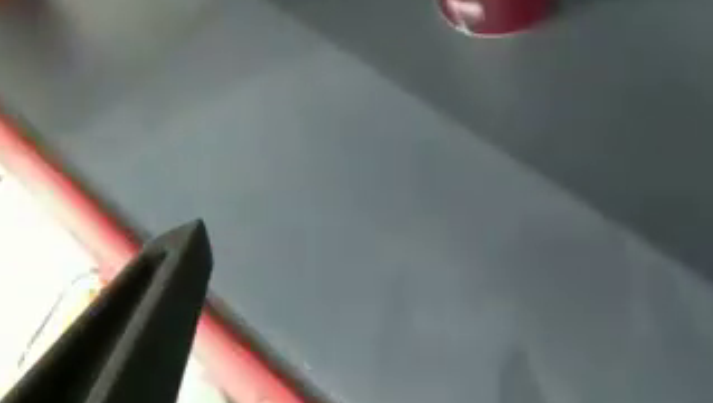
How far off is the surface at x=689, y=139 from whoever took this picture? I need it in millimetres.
around 335mm
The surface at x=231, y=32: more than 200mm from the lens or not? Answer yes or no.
yes
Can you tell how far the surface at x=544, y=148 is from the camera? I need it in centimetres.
around 34.8cm
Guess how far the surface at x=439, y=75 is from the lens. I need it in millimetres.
around 384mm
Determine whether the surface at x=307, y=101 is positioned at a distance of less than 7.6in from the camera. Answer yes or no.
no
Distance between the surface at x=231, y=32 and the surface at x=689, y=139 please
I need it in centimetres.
around 25.1cm
